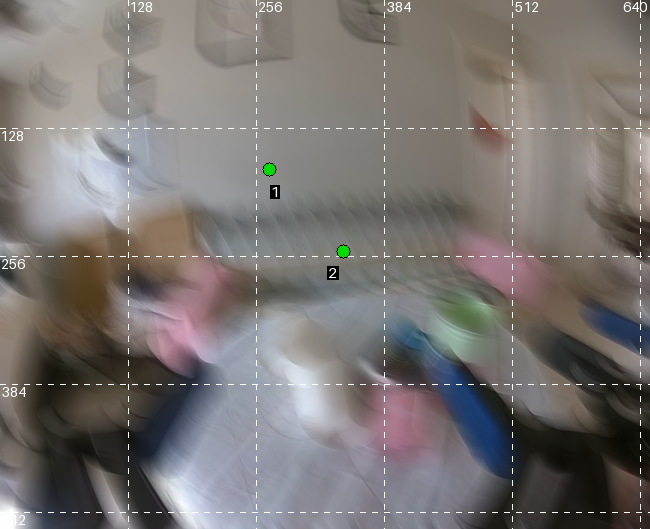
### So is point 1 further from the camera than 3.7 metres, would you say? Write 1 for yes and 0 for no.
0

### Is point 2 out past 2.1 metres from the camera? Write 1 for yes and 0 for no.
0

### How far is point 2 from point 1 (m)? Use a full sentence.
The distance from point 2 to point 1 is 0.63 metres.

